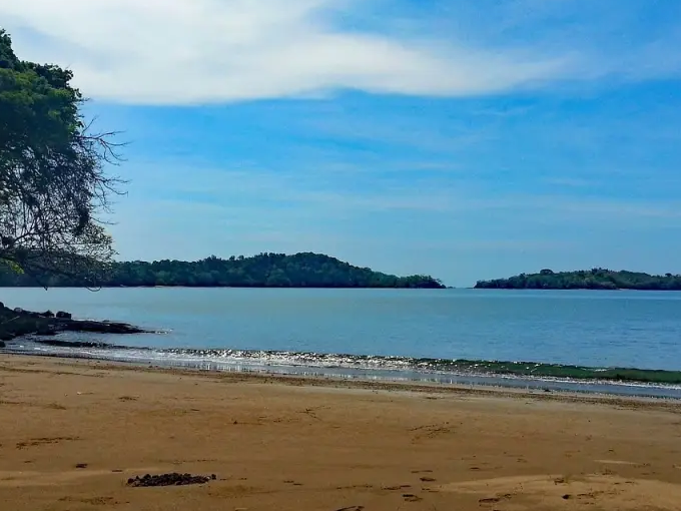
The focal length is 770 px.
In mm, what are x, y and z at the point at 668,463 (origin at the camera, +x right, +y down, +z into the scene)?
(3797, 2410, 8980)

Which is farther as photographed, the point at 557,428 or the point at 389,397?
the point at 389,397

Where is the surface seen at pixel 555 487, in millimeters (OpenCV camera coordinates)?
(2020, 2184, 7277)

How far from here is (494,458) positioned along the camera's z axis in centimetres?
873

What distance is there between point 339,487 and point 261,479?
2.50 ft

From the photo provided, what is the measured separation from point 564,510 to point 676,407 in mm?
11202

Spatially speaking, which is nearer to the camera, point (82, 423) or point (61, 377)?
point (82, 423)

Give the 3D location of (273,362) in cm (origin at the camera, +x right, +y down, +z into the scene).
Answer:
(-232, 372, 2678)

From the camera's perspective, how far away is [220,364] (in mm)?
25693

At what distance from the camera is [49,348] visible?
29.4m

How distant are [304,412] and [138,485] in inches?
219

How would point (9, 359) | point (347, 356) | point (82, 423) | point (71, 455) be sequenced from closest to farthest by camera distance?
point (71, 455)
point (82, 423)
point (9, 359)
point (347, 356)

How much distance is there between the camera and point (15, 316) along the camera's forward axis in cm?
3891

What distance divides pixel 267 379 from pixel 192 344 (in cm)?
1703

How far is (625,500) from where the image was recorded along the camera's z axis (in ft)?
22.4

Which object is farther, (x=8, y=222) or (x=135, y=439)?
(x=8, y=222)

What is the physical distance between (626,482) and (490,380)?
1479 cm

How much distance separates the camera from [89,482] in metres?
6.72

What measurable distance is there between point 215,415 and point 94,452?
3.27m

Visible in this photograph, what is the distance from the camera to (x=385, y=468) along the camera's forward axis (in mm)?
7991

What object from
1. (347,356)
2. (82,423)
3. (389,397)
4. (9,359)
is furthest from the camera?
(347,356)

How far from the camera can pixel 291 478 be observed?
7.27 metres

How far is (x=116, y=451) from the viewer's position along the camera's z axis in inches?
325
